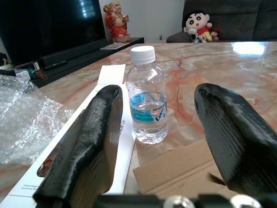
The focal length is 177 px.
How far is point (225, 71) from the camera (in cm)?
47.5
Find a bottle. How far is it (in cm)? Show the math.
Position in the image: (147, 108)
Opposite edges: (144, 45), (148, 143)
Size in pixels = sqrt((148 - 144)^2 + (143 - 45)^2) = 98 px
True size: about 13.7 cm
Distance from the camera = focal length * true size / size in pixels = 177 * 13.7 / 98 = 24.7 cm
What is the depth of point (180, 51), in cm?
71.9
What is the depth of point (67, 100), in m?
0.436
